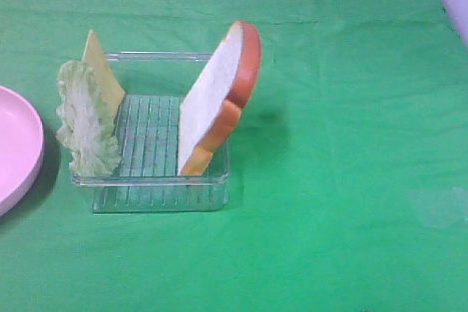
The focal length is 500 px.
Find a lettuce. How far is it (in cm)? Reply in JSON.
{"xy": [86, 131], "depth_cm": 44.1}
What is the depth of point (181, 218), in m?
0.45
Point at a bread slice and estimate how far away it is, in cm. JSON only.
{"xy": [217, 96], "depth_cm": 43.3}
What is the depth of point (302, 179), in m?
0.49
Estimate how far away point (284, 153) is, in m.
0.52
